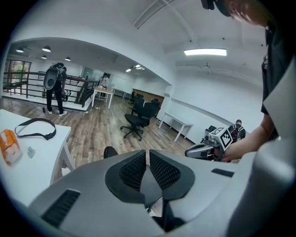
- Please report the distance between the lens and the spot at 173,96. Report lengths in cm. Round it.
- 341 centimetres
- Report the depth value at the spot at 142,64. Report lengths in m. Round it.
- 2.18 metres
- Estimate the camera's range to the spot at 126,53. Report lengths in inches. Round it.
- 69 inches
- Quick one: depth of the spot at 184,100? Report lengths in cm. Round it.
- 295 centimetres
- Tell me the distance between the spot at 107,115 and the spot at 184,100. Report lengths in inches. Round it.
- 129 inches
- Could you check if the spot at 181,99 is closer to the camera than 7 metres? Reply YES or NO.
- YES
